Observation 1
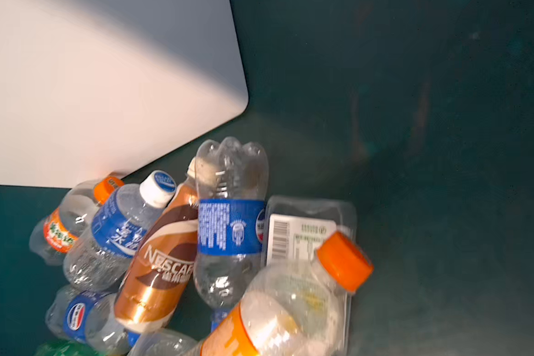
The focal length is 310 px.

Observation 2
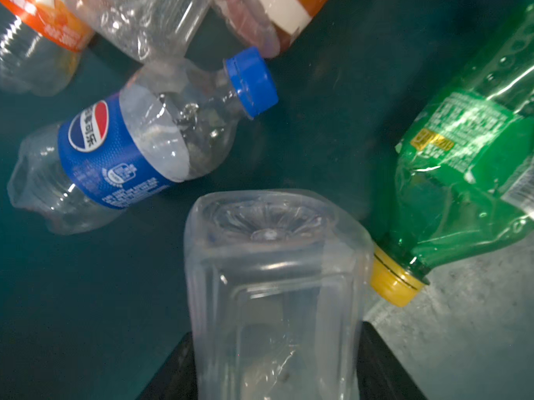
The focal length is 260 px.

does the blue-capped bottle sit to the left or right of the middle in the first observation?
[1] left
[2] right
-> [1] left
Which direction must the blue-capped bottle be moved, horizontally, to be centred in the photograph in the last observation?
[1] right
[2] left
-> [1] right
